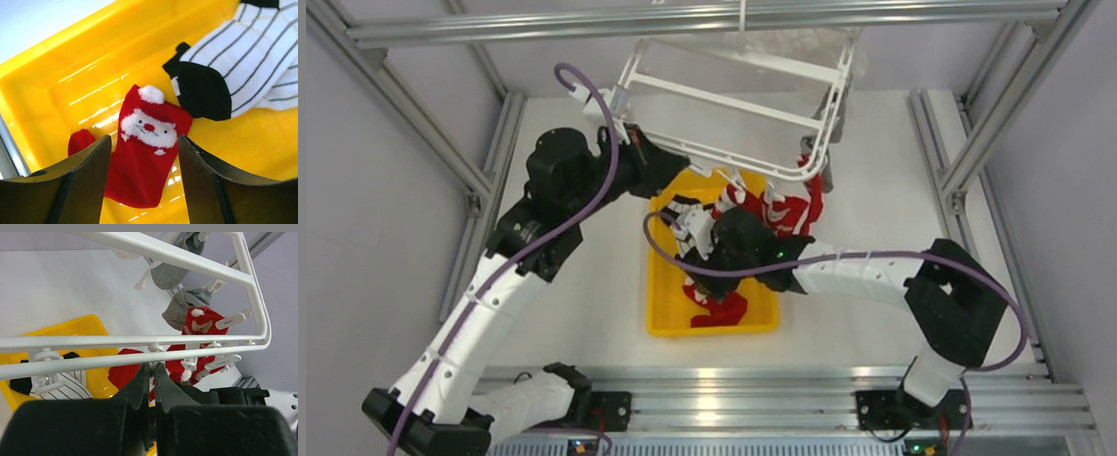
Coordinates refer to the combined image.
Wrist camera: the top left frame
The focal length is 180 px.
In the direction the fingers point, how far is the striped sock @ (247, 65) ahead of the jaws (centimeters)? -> approx. 6.8 centimeters
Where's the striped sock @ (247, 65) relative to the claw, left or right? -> right
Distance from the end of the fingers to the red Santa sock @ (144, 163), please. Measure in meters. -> approx. 0.061 meters
